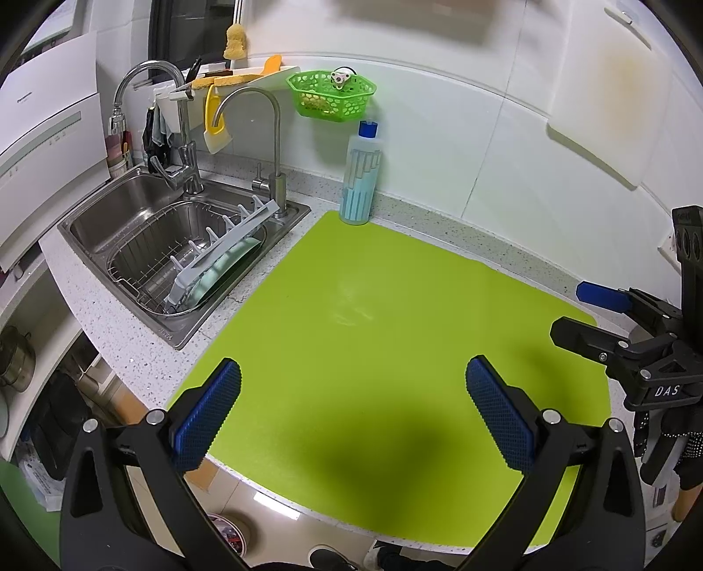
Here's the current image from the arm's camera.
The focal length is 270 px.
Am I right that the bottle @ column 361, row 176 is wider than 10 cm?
No
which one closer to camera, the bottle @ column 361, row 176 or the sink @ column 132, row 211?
The bottle
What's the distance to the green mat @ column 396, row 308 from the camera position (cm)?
41.3 cm
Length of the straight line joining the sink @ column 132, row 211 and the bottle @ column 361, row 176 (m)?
0.829 m
